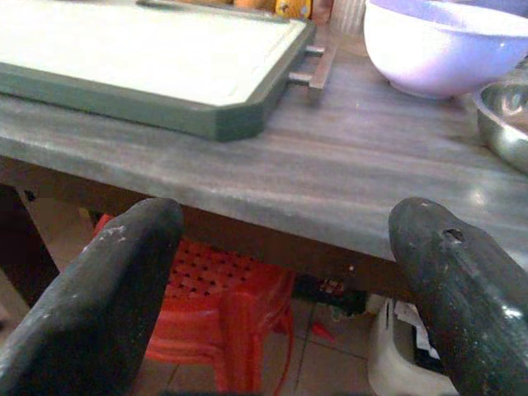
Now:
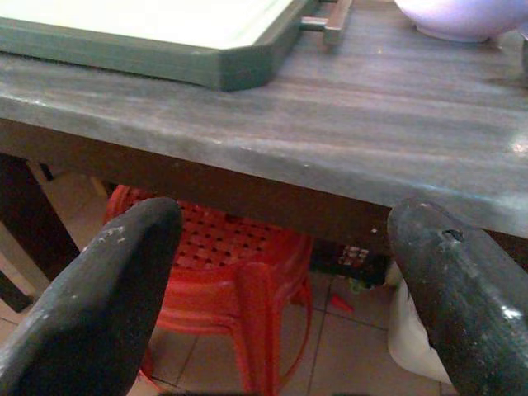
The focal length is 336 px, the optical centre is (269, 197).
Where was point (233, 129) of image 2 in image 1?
[226, 179]
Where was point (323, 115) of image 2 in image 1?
[306, 167]
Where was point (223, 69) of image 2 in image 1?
[218, 123]
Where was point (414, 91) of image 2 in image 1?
[386, 146]
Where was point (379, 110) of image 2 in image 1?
[355, 164]
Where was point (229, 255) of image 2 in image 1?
[214, 284]
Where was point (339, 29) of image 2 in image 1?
[322, 86]
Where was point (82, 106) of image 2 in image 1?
[89, 152]
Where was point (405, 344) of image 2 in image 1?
[384, 373]
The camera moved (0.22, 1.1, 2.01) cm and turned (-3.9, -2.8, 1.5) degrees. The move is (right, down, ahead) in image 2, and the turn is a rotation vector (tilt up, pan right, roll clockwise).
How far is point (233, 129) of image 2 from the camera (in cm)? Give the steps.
Same point in image 1: (226, 179)
Lens distortion: small
Without the rotation = (226, 179) rotated by (3.9, 2.8, -1.5) degrees = (242, 157)
Parallax in y = 157 − 129 = 28 px
Pixels from centre = 157 − 197 = -40 px
Depth = (focal length × move down − pixels from centre × move ahead) / parallax = (336 × 1.1 − (-40) × 2.01) / 28 = (369.6 − (-80.4)) / 28 = 450 / 28 = 16.1 cm
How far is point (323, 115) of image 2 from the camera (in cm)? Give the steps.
Same point in image 1: (306, 167)
Lens distortion: small
Without the rotation = (306, 167) rotated by (3.9, 2.8, -1.5) degrees = (322, 142)
Parallax in y = 142 − 115 = 27 px
Pixels from centre = 142 − 197 = -55 px
Depth = (focal length × move down − pixels from centre × move ahead) / parallax = (336 × 1.1 − (-55) × 2.01) / 27 = (369.6 − (-110.55)) / 27 = 480.15 / 27 = 17.8 cm
